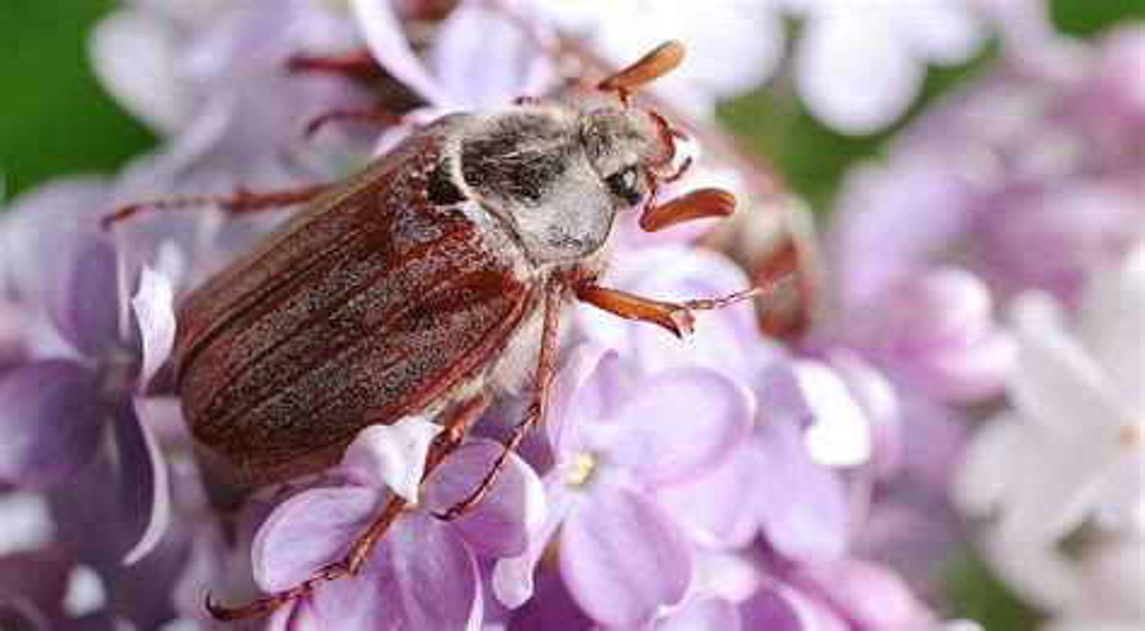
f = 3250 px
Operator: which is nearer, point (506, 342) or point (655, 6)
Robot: The nearer one is point (506, 342).
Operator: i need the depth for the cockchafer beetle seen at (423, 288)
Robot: Around 142 millimetres.
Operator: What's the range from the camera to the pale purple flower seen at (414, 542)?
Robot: It's roughly 144 millimetres from the lens.
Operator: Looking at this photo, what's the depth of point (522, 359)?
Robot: Maybe 146 millimetres.
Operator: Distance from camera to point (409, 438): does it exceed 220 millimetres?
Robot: Nope
